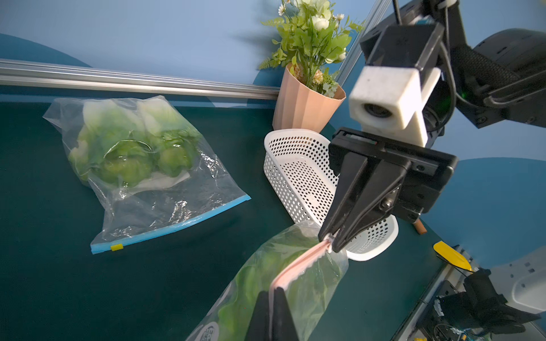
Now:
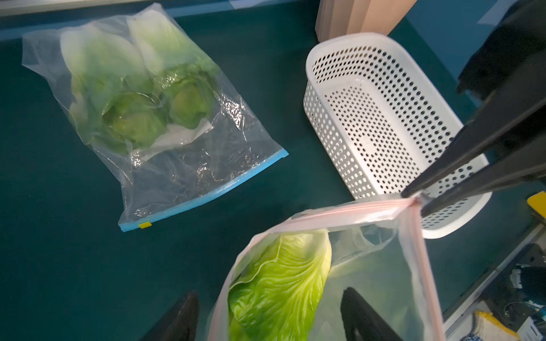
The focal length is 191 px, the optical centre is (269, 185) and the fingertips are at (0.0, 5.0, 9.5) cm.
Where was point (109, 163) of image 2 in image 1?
[98, 192]
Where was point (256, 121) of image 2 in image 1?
[226, 174]
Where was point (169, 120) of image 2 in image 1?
[155, 168]
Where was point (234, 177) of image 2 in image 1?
[205, 212]
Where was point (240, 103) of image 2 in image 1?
[215, 159]
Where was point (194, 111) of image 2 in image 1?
[176, 164]
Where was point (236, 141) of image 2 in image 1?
[209, 187]
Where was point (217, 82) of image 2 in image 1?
[200, 144]
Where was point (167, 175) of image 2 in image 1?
[147, 207]
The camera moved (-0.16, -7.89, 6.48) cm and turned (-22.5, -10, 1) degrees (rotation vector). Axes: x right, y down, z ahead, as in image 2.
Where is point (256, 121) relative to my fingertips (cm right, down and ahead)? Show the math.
Match in image 1: (226, 174)
Lens distortion: small, but non-square pixels can throw off triangulation
Depth by eye ~ 30.0 cm
Right of the camera ~ -2.1 cm
Down from the camera ~ -9.4 cm
From the fingertips = (right, down, depth) - fingertips = (-2.1, -9.4, 30.0) - (0.0, 5.0, 9.5) = (-2.1, -14.4, 20.5) cm
Between the fingers? no
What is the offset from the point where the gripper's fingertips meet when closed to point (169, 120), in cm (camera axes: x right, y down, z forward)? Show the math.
Match in image 1: (155, 168)
Lens distortion: small, but non-square pixels can throw off triangulation
Depth by eye ~ 26.0 cm
Right of the camera ~ -13.6 cm
Down from the camera ~ -8.2 cm
From the fingertips = (right, down, depth) - fingertips = (-13.6, -8.2, 26.0) - (0.0, 5.0, 9.5) = (-13.6, -13.2, 16.5) cm
Between the fingers? no
